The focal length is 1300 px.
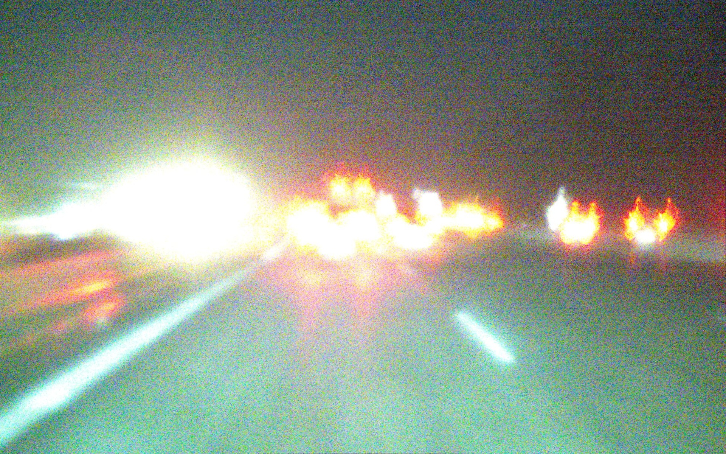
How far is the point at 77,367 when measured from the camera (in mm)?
12514

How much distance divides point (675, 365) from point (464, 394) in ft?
10.9

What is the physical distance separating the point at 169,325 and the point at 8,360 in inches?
156

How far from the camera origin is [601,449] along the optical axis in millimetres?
8313

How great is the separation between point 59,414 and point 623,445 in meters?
4.22

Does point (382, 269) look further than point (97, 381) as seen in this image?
Yes

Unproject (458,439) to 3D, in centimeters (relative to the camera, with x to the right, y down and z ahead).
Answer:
(68, 150, 899)

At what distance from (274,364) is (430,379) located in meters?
1.66

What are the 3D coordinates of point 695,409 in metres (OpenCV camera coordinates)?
(2.64, 1.46, 10.20)

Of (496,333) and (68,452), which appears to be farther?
(496,333)

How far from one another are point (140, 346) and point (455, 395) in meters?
5.14

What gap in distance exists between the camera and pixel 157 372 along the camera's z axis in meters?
12.1

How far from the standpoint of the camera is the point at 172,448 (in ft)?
26.9

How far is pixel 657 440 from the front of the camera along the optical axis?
8767 millimetres

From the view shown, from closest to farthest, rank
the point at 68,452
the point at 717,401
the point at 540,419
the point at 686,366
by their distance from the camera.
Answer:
the point at 68,452
the point at 540,419
the point at 717,401
the point at 686,366

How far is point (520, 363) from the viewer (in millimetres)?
13217

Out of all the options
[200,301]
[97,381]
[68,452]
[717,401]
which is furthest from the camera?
[200,301]

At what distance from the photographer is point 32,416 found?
31.1 feet

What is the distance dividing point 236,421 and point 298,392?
159 cm

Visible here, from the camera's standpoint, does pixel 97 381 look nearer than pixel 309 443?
No

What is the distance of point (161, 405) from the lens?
985cm

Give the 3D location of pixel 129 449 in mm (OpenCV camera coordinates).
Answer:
(-1462, 1425, 8189)

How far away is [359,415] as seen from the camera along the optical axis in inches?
376
